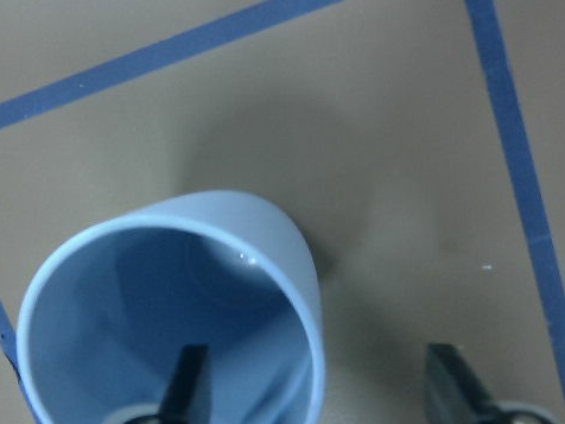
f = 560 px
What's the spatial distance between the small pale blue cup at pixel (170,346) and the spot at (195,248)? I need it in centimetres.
4.7
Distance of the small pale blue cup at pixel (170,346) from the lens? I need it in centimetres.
19.9
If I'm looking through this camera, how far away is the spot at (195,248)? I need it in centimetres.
23.2
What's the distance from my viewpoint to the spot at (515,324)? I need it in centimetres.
22.6
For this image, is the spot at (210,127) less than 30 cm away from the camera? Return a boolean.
true
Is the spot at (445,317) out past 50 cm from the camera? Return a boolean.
false
